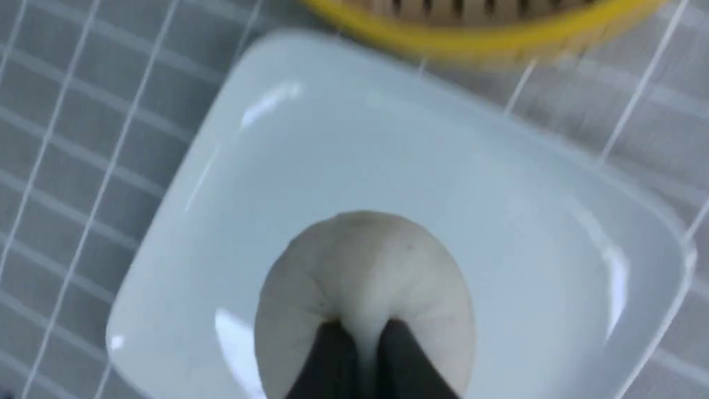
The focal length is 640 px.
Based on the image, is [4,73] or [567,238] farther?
[4,73]

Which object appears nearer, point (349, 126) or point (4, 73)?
point (349, 126)

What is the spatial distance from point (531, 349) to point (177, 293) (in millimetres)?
193

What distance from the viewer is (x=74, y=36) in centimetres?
39.4

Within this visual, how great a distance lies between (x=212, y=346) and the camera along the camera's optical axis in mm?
357

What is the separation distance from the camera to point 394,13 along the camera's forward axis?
0.989 ft

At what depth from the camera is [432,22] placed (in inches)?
11.71

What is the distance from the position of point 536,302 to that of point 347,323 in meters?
0.222

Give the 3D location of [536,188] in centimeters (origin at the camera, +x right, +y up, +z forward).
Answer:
(8.4, 0.5, 29.9)

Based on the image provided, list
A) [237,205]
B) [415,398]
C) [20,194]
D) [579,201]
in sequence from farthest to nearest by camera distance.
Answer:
[20,194] > [237,205] > [579,201] > [415,398]

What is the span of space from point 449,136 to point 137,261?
0.189m

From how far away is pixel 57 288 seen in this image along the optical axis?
1.310 ft

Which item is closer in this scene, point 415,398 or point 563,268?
point 415,398

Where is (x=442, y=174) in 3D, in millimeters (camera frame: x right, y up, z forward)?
(43, 12, 314)

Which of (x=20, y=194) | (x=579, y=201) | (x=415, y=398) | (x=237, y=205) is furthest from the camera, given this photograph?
(x=20, y=194)

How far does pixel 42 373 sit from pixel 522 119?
334 mm

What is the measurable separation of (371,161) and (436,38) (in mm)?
81

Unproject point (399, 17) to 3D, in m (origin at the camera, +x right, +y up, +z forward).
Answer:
(0.021, 0.085, 0.300)

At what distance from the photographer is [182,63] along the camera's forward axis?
36.9 centimetres

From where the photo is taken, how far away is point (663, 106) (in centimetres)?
30.2

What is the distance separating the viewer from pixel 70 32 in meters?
0.395

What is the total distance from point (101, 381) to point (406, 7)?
0.288 metres

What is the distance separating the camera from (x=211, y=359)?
1.173ft
